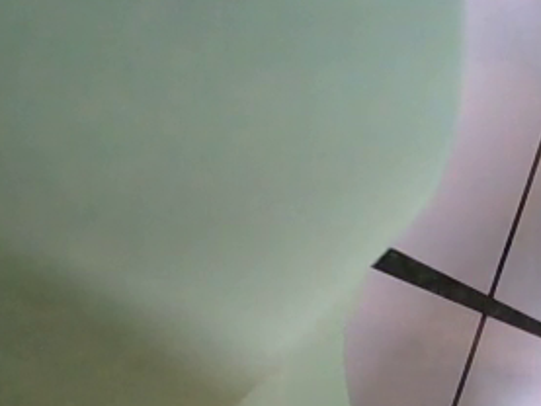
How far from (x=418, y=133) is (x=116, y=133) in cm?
6.3

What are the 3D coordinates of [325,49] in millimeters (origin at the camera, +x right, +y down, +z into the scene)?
(6, -18, 93)

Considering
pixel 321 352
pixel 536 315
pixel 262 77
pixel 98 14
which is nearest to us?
pixel 98 14

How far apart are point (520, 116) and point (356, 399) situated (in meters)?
0.067

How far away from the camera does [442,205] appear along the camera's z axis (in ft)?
0.442

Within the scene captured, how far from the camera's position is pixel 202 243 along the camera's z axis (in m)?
0.082

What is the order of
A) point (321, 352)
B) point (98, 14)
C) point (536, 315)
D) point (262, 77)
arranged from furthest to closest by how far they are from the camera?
1. point (536, 315)
2. point (321, 352)
3. point (262, 77)
4. point (98, 14)

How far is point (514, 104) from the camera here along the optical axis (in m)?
0.152

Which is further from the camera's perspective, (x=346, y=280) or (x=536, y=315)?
(x=536, y=315)

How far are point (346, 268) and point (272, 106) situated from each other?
0.106 ft

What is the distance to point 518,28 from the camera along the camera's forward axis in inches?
5.65

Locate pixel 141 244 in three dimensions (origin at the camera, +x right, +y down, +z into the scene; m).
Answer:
(-0.012, 0.004, 0.074)

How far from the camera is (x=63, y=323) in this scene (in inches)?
2.66

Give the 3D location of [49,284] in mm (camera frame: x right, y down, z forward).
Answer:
(-19, 7, 65)

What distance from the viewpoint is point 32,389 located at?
66 mm

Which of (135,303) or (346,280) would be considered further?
(346,280)

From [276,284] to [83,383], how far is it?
0.101ft

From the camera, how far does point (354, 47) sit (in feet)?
0.324

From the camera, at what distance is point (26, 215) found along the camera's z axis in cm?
6.2

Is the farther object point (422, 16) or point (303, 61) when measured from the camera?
point (422, 16)

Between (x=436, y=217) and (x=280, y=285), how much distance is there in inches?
1.84

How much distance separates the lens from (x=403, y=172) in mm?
119

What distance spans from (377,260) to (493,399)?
0.093 m
